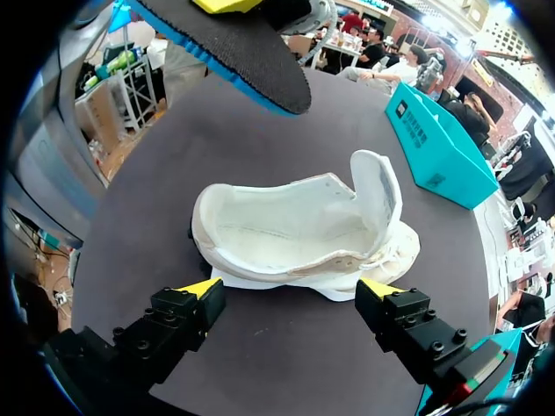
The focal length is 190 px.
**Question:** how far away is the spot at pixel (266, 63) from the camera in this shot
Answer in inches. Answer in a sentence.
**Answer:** The z-distance from the camera to the spot at pixel (266, 63) is 3 in.

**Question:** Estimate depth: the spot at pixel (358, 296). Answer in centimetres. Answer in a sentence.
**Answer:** The estimated depth of the spot at pixel (358, 296) from the camera is 10 cm.

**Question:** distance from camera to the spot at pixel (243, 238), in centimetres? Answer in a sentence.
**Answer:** The estimated depth of the spot at pixel (243, 238) from the camera is 19 cm.

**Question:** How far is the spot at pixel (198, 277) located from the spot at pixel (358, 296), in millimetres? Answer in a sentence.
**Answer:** The spot at pixel (198, 277) and the spot at pixel (358, 296) sit about 188 mm from each other.

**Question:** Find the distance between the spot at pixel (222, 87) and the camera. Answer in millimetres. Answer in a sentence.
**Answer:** The z-distance from the camera to the spot at pixel (222, 87) is 452 mm.

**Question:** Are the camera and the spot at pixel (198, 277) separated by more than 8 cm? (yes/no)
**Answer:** yes

